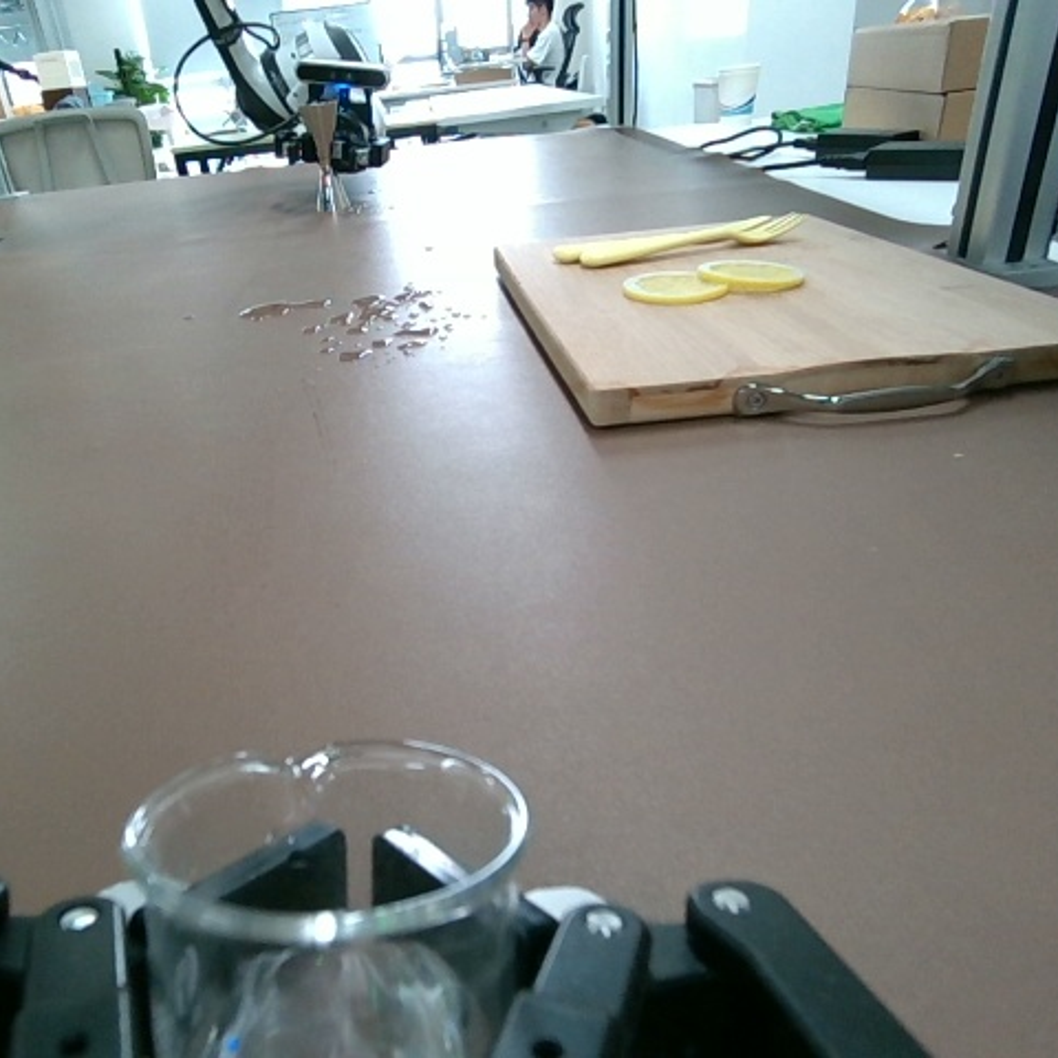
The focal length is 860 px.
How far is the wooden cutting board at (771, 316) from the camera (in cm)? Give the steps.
Actual size: about 24.8 cm
Opposite edges: (536, 337), (1043, 293)
Size in pixels = sqrt((1043 - 536)^2 + (337 - 293)^2) = 509 px
Depth = focal length * actual size / size in pixels = 860 * 24.8 / 509 = 41.9 cm
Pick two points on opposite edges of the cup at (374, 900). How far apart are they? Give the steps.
Actual size: about 4.8 cm
Opposite edges: (146, 900), (516, 900)
Size in pixels = 516 - 146 = 370 px
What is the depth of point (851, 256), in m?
0.512
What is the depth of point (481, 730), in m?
0.208
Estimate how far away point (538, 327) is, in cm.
46.6
